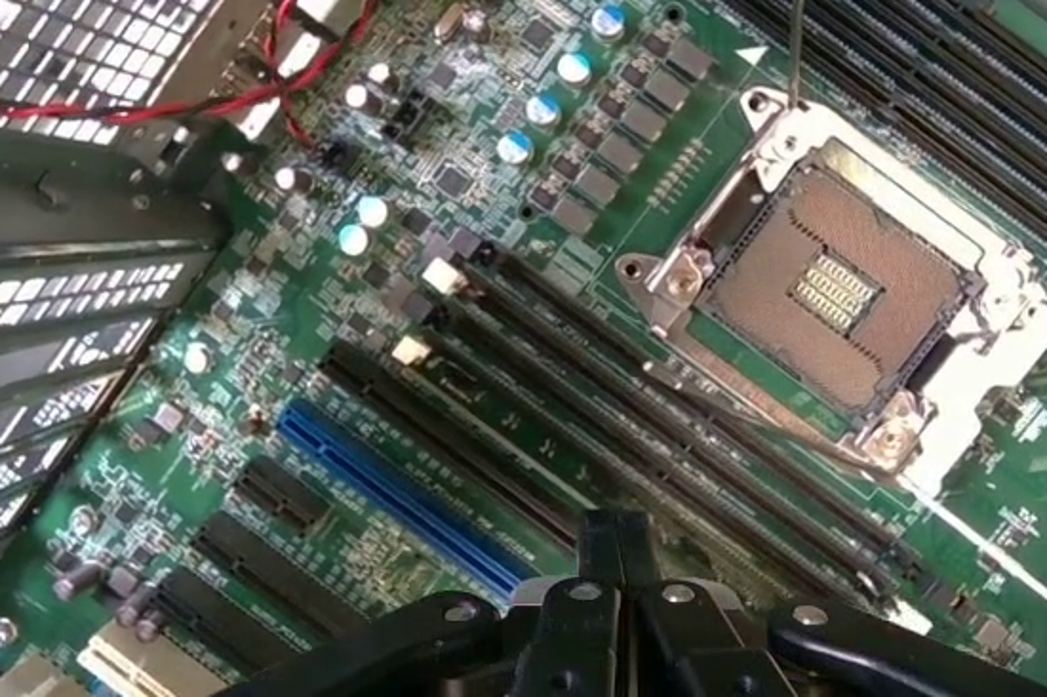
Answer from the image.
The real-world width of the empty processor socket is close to 2.3 inches.
